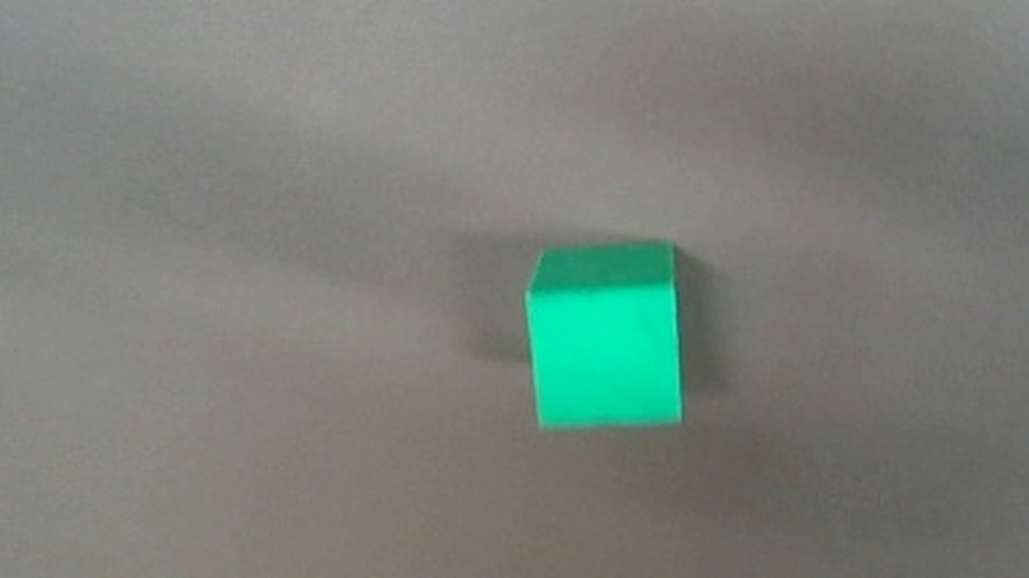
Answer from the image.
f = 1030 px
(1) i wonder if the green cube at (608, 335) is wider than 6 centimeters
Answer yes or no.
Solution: no
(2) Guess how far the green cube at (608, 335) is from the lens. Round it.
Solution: approximately 0.23 meters
